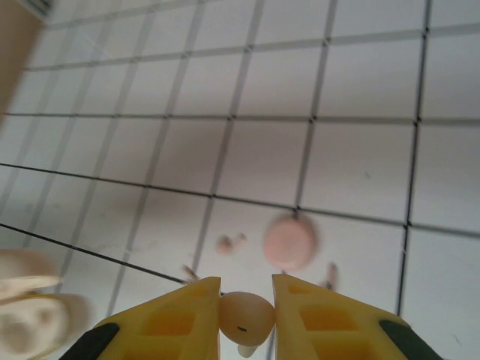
Q1. so where's the pink disc relative to the camera? x, y, z please, in cm, axes x forward, y right, z up.
A1. (27.5, 4.6, -5.5)

